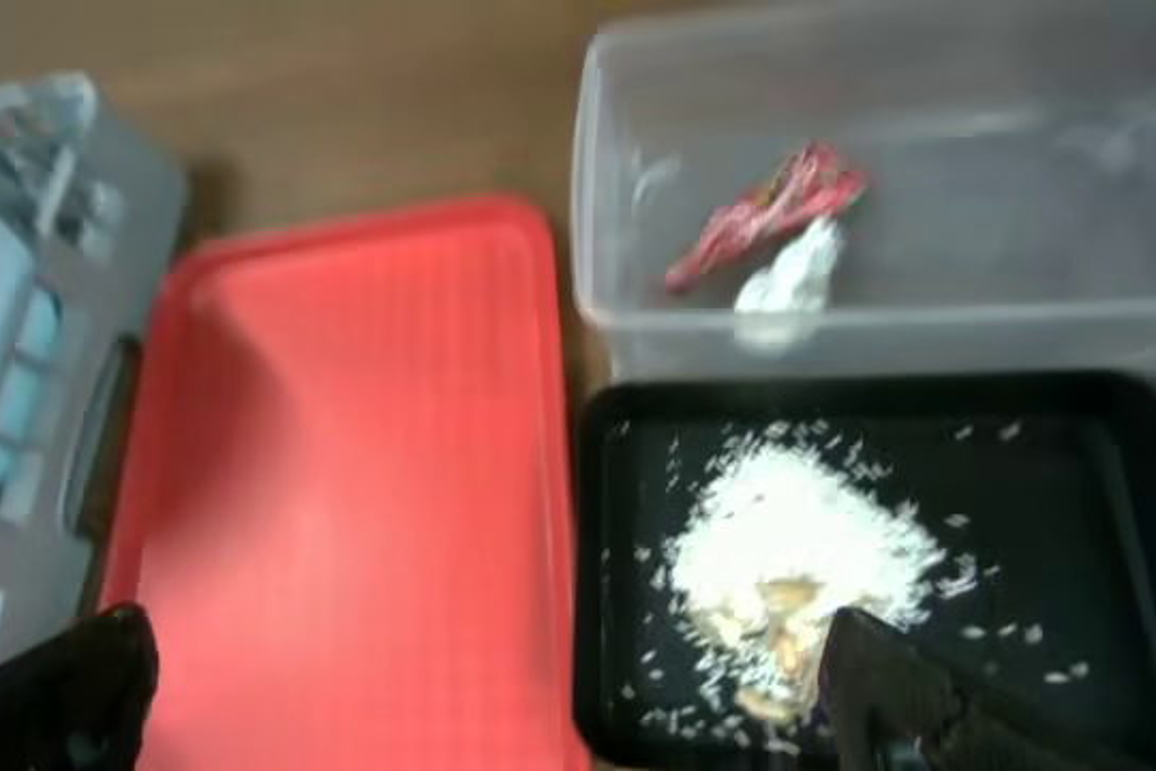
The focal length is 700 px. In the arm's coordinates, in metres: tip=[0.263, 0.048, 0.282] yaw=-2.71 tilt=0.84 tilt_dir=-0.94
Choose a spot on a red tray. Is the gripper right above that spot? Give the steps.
Red tray: pixel (339, 553)
Going straight down, the gripper lands at: (615, 663)
Offset right in the image ≈ -0.161 m
Offset up in the image ≈ 0.061 m
Image right, in the arm's axes = (cos(yaw), sin(yaw)) = (cos(-2.71), sin(-2.71)) = (-0.908, -0.418)
Image up, in the arm's axes = (-sin(yaw), cos(yaw)) = (0.418, -0.908)
Move = offset right × image right + offset up × image up = -0.161 × (-0.908, -0.418) + 0.061 × (0.418, -0.908) = (0.172, 0.012) m
New position = tip + move = (0.263, 0.048) + (0.172, 0.012) = (0.435, 0.060) m
Length of the move = √(0.172² + 0.012²) = 0.172 m
Lined up (within 0.02 m)? 0.172 ≥ 0.02, so no
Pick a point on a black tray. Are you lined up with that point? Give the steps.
Black tray: pixel (1062, 491)
Going straight down, the gripper lands at: (615, 663)
Offset right in the image ≈ 0.222 m
Offset up in the image ≈ 0.078 m
Image right, in the arm's axes = (cos(yaw), sin(yaw)) = (cos(-2.71), sin(-2.71)) = (-0.908, -0.418)
Image up, in the arm's axes = (-sin(yaw), cos(yaw)) = (0.418, -0.908)
Move = offset right × image right + offset up × image up = 0.222 × (-0.908, -0.418) + 0.078 × (0.418, -0.908) = (-0.169, -0.164) m
New position = tip + move = (0.263, 0.048) + (-0.169, -0.164) = (0.094, -0.116) m
Length of the move = √((-0.169)² + (-0.164)²) = 0.235 m
Lined up (within 0.02 m)? 0.235 ≥ 0.02, so no
